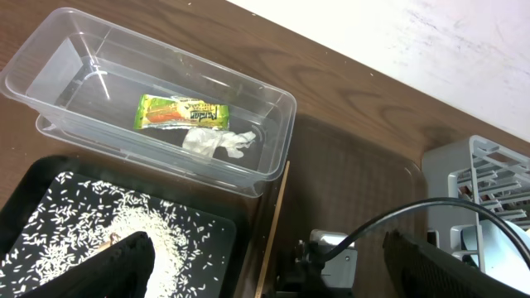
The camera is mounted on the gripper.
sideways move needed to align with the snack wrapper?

Left by 13.6 centimeters

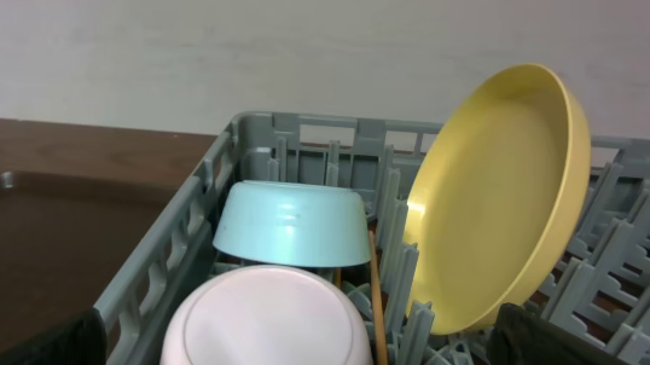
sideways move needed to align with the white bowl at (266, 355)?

Left by 1.1 centimeters

